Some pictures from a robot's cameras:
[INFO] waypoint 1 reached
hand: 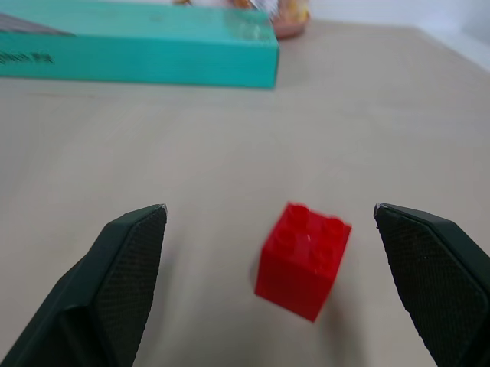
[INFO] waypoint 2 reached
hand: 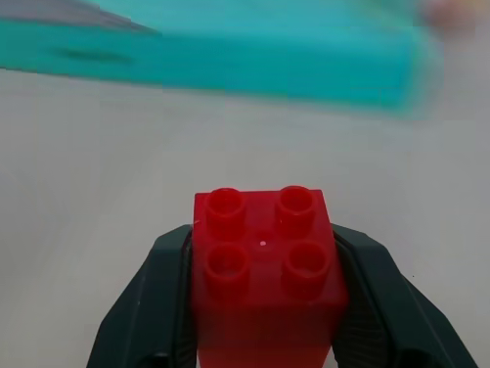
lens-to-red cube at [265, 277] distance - 7 cm
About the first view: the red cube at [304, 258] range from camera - 12 cm
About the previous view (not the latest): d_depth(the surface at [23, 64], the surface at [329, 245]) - 17 cm
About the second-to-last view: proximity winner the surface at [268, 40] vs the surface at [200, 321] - the surface at [200, 321]
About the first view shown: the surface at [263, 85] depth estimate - 32 cm
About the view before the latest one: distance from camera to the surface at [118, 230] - 7 cm
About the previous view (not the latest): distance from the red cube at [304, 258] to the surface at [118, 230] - 7 cm
